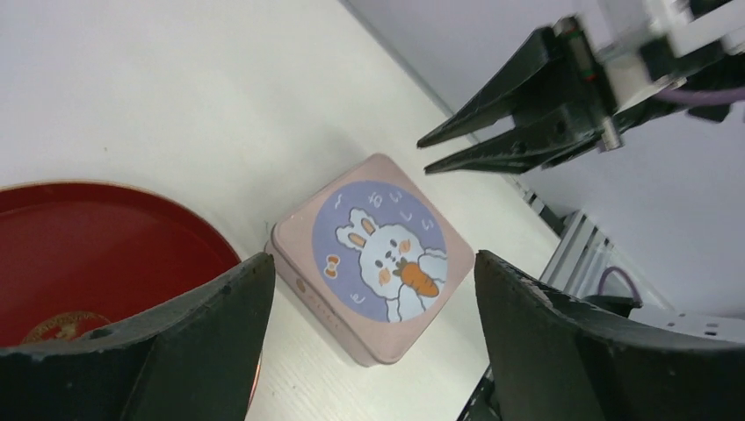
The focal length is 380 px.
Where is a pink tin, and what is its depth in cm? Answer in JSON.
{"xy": [373, 258], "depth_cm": 40.3}
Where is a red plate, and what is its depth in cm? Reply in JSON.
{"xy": [107, 250], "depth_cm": 35.3}
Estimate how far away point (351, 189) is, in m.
0.424
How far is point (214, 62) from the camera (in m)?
0.491
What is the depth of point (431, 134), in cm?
28.6
